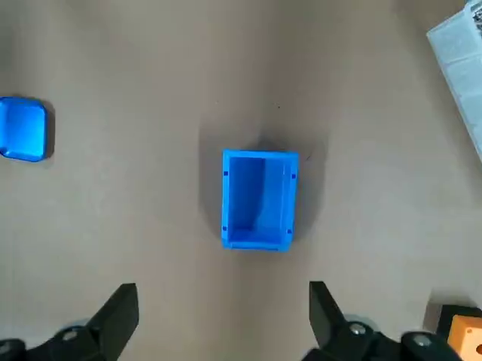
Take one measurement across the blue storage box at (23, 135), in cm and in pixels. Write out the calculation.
Real span ~ 10.9 cm
Edge pixels: (23, 98), (23, 159)
Apparent span = 159 - 98 = 61 px
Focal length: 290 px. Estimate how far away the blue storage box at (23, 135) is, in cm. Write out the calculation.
Depth = focal length * real span / apparent span = 290 * 10.9 / 61 = 51.8 cm
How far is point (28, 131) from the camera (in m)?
0.517
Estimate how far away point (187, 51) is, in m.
0.486
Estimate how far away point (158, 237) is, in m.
0.554
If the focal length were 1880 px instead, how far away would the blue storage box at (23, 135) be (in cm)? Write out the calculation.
Depth = focal length * real span / apparent span = 1880 * 10.9 / 61 = 335.9 cm
